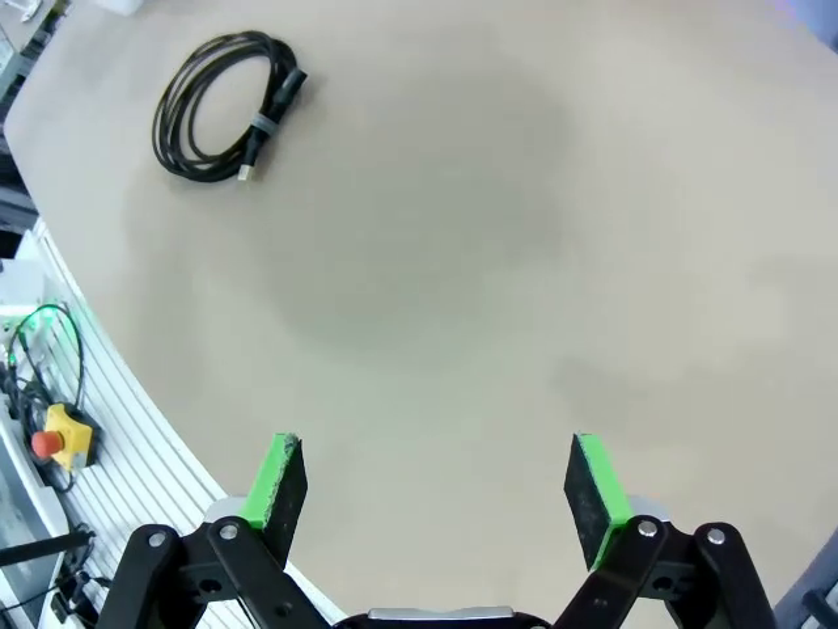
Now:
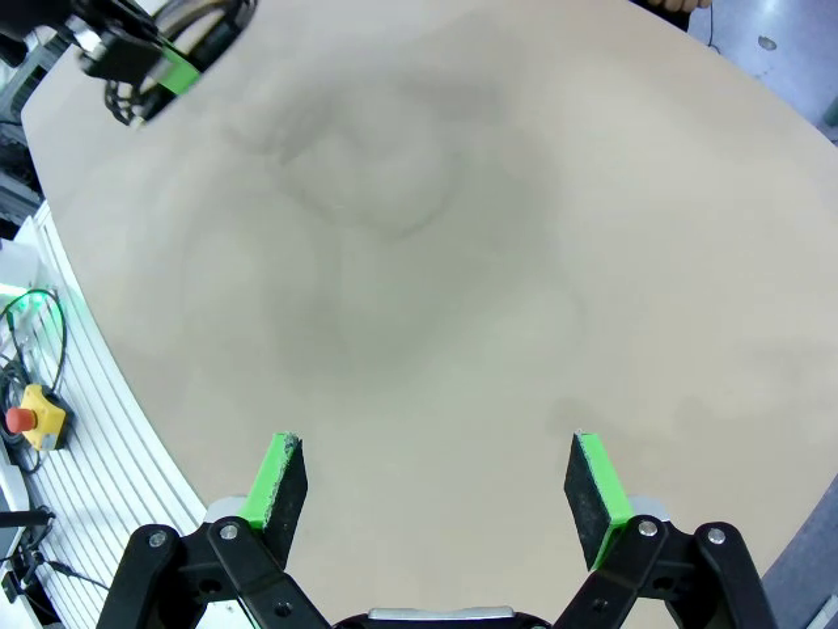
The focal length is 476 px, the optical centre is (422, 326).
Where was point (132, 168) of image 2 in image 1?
[124, 171]
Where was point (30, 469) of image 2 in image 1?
[64, 488]
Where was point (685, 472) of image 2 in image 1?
[748, 452]
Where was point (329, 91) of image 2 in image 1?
[327, 62]
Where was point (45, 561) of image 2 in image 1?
[91, 578]
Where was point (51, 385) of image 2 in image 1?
[74, 402]
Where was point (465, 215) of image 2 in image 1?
[497, 189]
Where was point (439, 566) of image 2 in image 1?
[501, 568]
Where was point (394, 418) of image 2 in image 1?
[442, 419]
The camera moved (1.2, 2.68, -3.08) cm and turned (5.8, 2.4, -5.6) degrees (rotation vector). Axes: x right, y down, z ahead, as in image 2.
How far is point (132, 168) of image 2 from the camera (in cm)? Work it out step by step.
Match in image 1: (124, 171)
Lens distortion: too large to triangulate
Estimated depth ≈ 45.0 cm
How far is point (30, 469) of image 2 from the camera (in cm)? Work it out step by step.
Match in image 1: (64, 488)
Lens distortion: too large to triangulate
Estimated depth ≈ 58.3 cm
